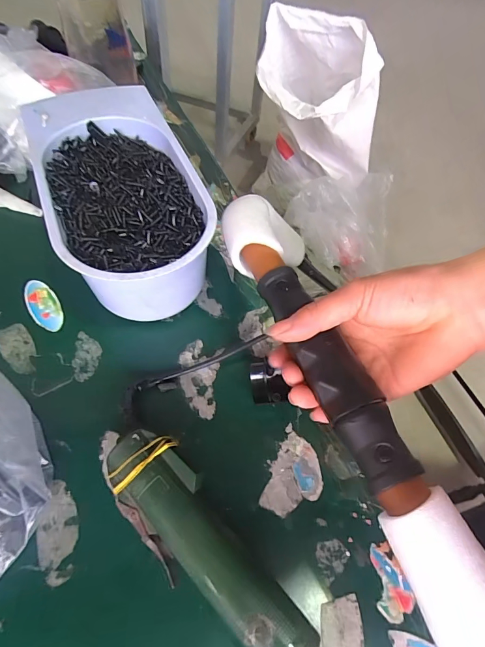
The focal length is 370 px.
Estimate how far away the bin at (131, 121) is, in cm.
40.6
